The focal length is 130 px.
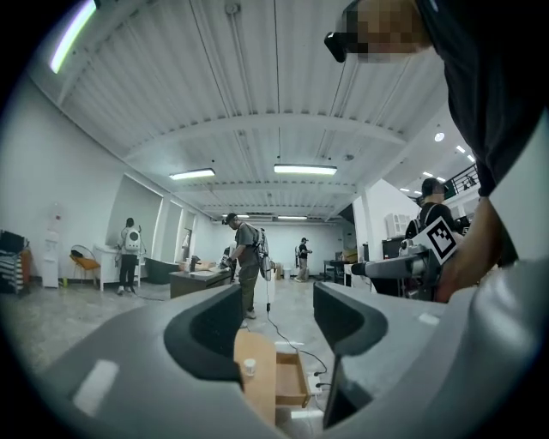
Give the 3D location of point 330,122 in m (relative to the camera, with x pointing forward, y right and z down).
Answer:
(1.462, 0.744, -1.403)

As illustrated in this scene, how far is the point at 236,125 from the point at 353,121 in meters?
1.70

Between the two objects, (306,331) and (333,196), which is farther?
(333,196)

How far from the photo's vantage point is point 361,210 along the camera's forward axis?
11.590 feet

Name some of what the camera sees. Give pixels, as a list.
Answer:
- bottle (250,368)
- drawer (291,381)

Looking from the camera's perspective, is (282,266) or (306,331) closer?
(306,331)

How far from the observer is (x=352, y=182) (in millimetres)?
3135

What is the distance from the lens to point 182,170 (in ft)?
8.79

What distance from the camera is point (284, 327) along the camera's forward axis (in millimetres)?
1522

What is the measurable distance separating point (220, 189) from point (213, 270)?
2477mm

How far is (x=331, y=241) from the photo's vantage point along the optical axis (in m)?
5.45

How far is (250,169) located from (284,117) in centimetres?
151.9

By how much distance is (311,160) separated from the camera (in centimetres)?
246.7

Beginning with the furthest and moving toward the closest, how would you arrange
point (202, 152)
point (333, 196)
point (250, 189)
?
point (333, 196) → point (250, 189) → point (202, 152)

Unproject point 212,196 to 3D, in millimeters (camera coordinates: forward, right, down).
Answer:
(4216, -2285, -902)

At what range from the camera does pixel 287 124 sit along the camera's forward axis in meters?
1.51

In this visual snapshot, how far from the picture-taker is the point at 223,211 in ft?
16.59

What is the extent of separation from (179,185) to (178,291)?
3624 mm
